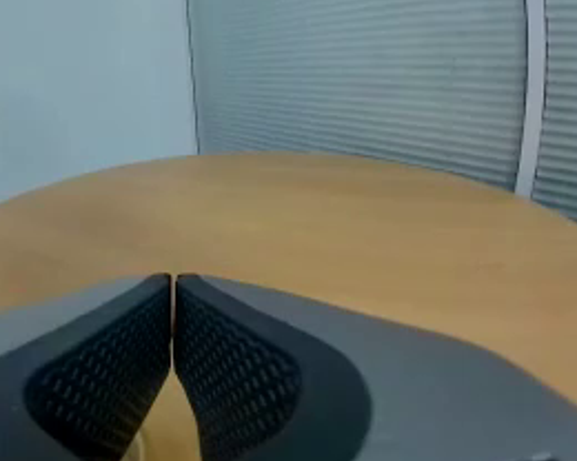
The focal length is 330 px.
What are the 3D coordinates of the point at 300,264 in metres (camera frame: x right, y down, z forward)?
(0.014, 0.039, 0.413)

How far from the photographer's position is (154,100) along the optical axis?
1.138 meters

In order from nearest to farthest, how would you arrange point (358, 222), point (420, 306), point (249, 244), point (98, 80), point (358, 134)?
point (420, 306) < point (249, 244) < point (358, 222) < point (358, 134) < point (98, 80)

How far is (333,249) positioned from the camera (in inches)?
17.43

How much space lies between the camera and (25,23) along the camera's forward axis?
69.1 centimetres

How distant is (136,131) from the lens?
1131 mm

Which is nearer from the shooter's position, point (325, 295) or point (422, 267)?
point (325, 295)

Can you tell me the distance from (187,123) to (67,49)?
0.507 m

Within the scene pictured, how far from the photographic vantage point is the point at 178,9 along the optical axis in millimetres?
921

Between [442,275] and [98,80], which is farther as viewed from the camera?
[98,80]

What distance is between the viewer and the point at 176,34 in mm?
975

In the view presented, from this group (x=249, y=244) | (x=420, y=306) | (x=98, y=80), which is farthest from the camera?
(x=98, y=80)

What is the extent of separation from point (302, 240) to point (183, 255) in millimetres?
153

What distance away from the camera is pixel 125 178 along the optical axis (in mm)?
613

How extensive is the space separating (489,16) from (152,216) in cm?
68.4

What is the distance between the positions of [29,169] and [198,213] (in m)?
0.836

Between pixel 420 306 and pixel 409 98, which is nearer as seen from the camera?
pixel 420 306

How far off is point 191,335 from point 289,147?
86.4cm

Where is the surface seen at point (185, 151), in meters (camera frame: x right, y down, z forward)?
(-0.378, -0.281, 1.192)

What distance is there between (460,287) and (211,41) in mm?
950

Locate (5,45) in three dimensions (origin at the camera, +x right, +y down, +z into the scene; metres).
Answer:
(-0.863, -0.521, 0.678)

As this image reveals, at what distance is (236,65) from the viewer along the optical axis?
3.009 feet

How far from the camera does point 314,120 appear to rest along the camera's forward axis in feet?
2.789
